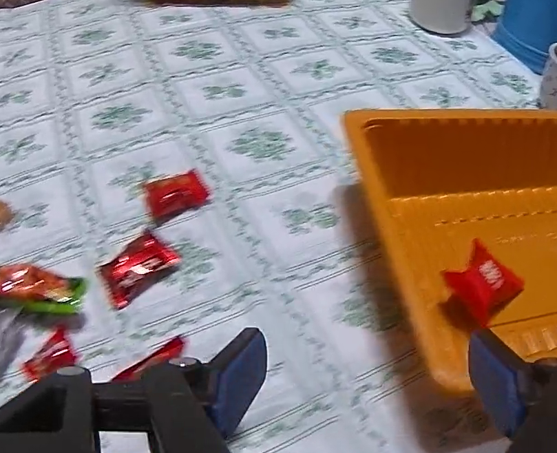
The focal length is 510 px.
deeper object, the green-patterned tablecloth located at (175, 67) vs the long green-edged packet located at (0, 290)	the green-patterned tablecloth
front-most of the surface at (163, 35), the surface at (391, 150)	the surface at (391, 150)
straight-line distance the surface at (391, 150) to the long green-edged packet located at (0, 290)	284 mm
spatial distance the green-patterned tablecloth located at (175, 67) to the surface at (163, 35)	73 mm
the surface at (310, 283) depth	334 mm
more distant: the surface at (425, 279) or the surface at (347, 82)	the surface at (347, 82)
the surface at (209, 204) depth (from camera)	376 mm
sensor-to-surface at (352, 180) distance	400 mm
